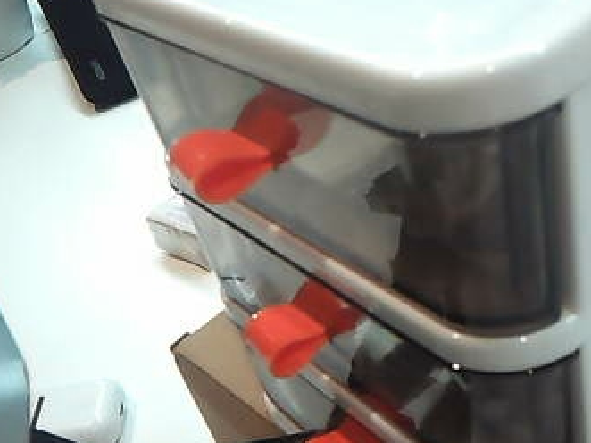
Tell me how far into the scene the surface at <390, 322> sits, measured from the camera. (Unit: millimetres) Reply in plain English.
Relative to the camera, the surface at <390, 322> sits at a depth of 153 millimetres.
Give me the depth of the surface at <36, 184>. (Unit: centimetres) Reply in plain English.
The surface at <36, 184> lies at roughly 66.2 centimetres from the camera.
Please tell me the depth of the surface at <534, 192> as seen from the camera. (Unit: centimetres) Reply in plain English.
Looking through the camera, the surface at <534, 192> is about 11.7 centimetres away.
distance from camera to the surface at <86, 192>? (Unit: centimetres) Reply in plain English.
The camera is separated from the surface at <86, 192> by 62.9 centimetres.
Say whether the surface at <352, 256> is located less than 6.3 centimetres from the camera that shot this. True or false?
False.
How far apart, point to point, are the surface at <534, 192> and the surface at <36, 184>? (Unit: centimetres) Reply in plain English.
Straight-line distance, the surface at <534, 192> to the surface at <36, 184>: 59.8 centimetres.
